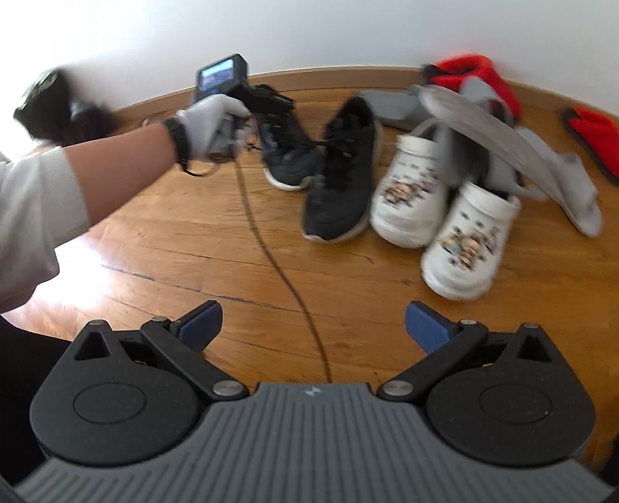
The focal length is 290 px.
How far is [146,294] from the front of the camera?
49.3cm

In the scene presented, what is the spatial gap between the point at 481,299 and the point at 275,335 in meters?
0.306

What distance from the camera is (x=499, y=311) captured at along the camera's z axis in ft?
1.145

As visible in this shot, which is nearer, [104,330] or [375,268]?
[104,330]

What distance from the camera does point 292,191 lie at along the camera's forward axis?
0.513 meters

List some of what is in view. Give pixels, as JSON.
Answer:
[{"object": "white sleeve", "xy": [35, 217]}, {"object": "thin cable", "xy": [271, 252]}]

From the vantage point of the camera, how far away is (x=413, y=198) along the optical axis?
1.169ft

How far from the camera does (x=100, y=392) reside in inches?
1.91

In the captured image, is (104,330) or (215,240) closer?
(104,330)

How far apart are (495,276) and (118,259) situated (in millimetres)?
750

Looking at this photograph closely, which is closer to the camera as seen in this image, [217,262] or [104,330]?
[104,330]

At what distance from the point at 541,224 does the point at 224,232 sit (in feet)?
1.879

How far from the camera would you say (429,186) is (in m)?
0.353

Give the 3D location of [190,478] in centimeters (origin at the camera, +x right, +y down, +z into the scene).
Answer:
(-2.1, 3.6, 3.4)

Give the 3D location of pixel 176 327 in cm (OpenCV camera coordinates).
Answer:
(-5.1, 2.6, 9.5)

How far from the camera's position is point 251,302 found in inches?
17.27

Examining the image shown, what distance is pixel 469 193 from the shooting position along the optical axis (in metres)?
0.316
